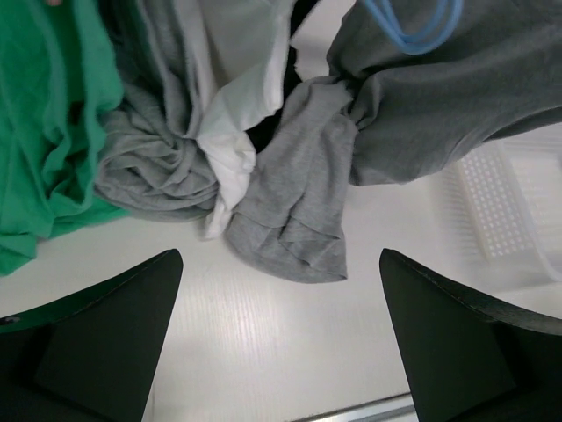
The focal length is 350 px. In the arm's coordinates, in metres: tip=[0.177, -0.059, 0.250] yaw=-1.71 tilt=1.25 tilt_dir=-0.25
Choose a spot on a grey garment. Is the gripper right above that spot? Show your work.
Grey garment: pixel (426, 109)
Where the gripper would land: (208, 305)
Gap right in the picture ~ 0.192 m
Gap up in the picture ~ 0.192 m
Picture right, in the arm's axes = (cos(yaw), sin(yaw)) = (cos(-1.71), sin(-1.71)) = (-0.139, -0.990)
Picture up, in the arm's axes = (-sin(yaw), cos(yaw)) = (0.990, -0.139)
Move = gap right * picture right + gap up * picture up = 0.192 * (-0.139, -0.990) + 0.192 * (0.990, -0.139) = (0.163, -0.217) m
Goal = tip + move = (0.177, -0.059) + (0.163, -0.217) = (0.340, -0.276) m
Length of the move = sqrt(0.163**2 + (-0.217)**2) = 0.271 m
Lined up (within 0.02 m)? 0.271 >= 0.02, so no
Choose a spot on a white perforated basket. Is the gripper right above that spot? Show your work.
White perforated basket: pixel (510, 178)
Where the gripper would land: (208, 305)
Gap right in the picture ~ 0.374 m
Gap up in the picture ~ 0.168 m
Picture right, in the arm's axes = (cos(yaw), sin(yaw)) = (cos(-1.71), sin(-1.71)) = (-0.139, -0.990)
Picture up, in the arm's axes = (-sin(yaw), cos(yaw)) = (0.990, -0.139)
Move = gap right * picture right + gap up * picture up = 0.374 * (-0.139, -0.990) + 0.168 * (0.990, -0.139) = (0.114, -0.394) m
Goal = tip + move = (0.177, -0.059) + (0.114, -0.394) = (0.291, -0.453) m
Length of the move = sqrt(0.114**2 + (-0.394)**2) = 0.410 m
Lined up (within 0.02 m)? 0.410 >= 0.02, so no
